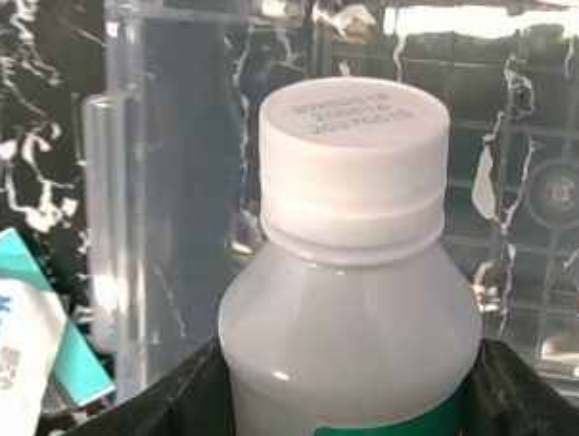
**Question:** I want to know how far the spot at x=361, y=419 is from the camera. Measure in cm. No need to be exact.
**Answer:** 12 centimeters.

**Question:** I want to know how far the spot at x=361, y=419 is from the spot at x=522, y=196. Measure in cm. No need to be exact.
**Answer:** 17 centimeters.

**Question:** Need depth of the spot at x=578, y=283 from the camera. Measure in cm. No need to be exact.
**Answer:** 27 centimeters.

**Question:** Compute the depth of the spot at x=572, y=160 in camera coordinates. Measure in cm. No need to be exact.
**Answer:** 26 centimeters.

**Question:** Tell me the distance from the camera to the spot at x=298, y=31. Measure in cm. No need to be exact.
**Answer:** 28 centimeters.

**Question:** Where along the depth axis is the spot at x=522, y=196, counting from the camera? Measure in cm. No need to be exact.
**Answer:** 27 centimeters.

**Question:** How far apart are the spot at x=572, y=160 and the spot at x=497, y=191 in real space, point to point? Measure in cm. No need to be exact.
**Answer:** 3 centimeters.

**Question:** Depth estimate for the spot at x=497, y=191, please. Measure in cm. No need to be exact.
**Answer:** 27 centimeters.

